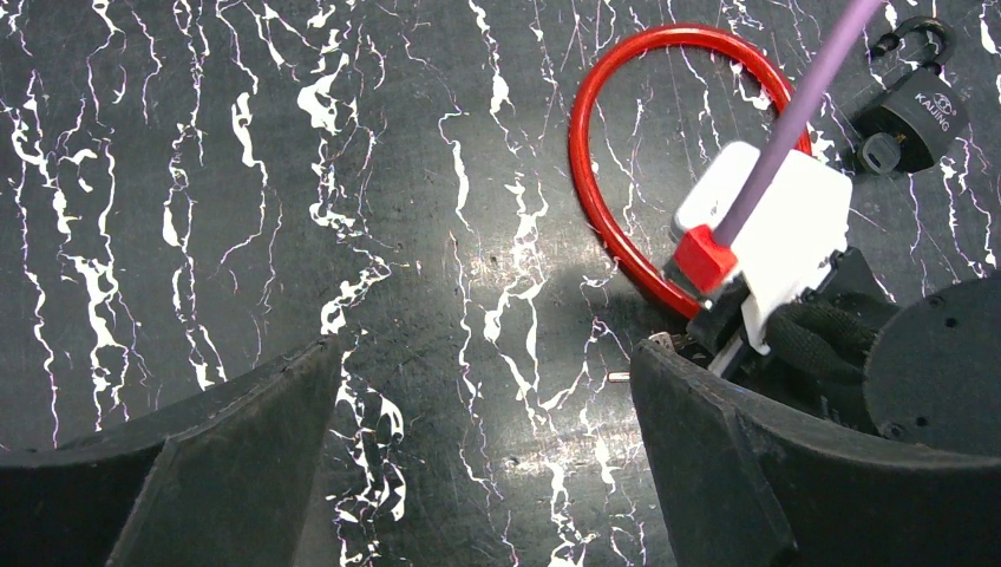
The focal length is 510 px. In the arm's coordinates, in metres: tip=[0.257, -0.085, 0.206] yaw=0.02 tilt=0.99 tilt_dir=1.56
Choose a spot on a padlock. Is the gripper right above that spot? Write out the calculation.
Padlock: pixel (915, 118)
Going straight down, the gripper lands at: (472, 347)
Gap right in the image ≈ 0.294 m
Gap up in the image ≈ 0.152 m
Image right, in the arm's axes = (cos(yaw), sin(yaw)) = (cos(0.02), sin(0.02)) = (1.000, 0.020)
Image up, in the arm's axes = (-sin(yaw), cos(yaw)) = (-0.020, 1.000)
Move = gap right · image right + gap up · image up = 0.294 · (1.000, 0.020) + 0.152 · (-0.020, 1.000) = (0.291, 0.158) m
New position = tip + move = (0.257, -0.085) + (0.291, 0.158) = (0.548, 0.073) m
Length of the move = √(0.291² + 0.158²) = 0.331 m
Lined up (within 0.02 m)? 0.331 ≥ 0.02, so no
